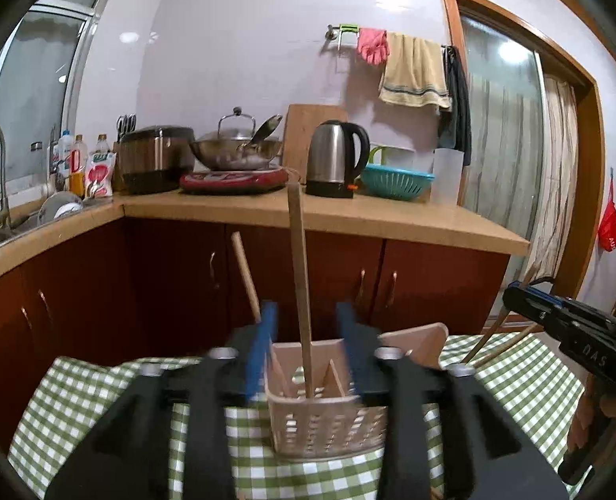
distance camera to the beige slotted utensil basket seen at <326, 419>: 159 millimetres
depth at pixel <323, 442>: 182 millimetres
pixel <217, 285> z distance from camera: 602 millimetres
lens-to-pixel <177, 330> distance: 695 millimetres
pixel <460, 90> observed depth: 706 millimetres
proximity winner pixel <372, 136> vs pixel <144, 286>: pixel <144, 286>
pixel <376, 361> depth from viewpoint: 74 millimetres
